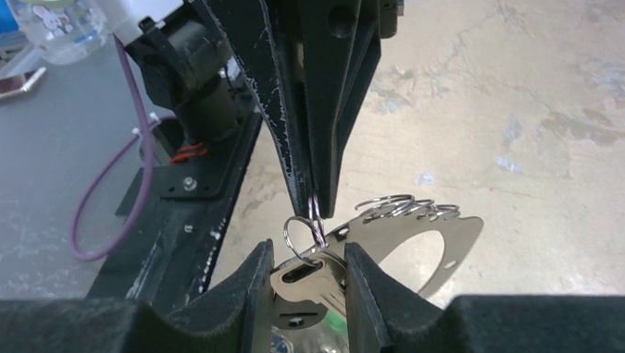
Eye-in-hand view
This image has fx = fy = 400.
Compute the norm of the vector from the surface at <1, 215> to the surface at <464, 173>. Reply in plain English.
Close to 50.6 centimetres.
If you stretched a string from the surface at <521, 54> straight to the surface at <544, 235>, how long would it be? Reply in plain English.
The distance is about 23.1 centimetres.
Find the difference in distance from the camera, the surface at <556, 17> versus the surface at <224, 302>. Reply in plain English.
37.4 centimetres behind.
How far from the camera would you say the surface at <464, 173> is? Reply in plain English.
Around 34.9 centimetres.
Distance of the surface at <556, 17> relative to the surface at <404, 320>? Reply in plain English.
About 51.7 centimetres.
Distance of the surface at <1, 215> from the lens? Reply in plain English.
Its depth is about 46.3 centimetres.
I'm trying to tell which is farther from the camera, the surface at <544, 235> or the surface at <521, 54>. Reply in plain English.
The surface at <521, 54> lies farther out.
